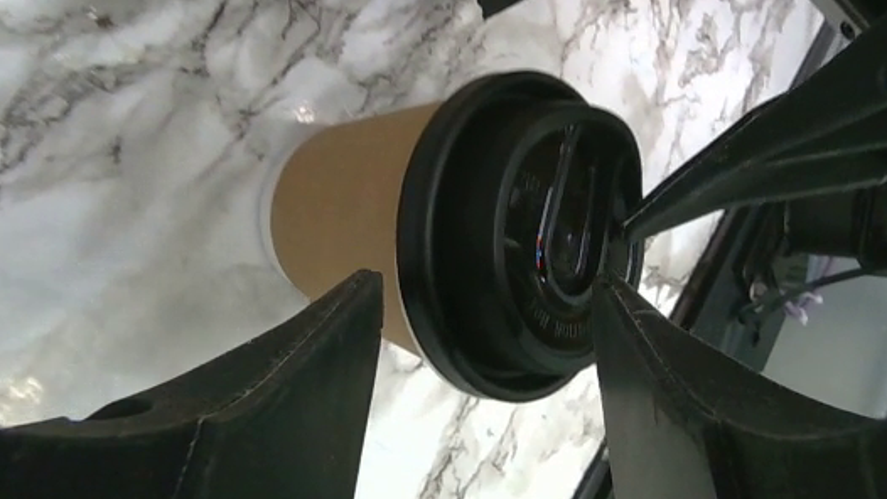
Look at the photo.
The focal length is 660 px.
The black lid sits 0.012 m from the gripper's fingertips.
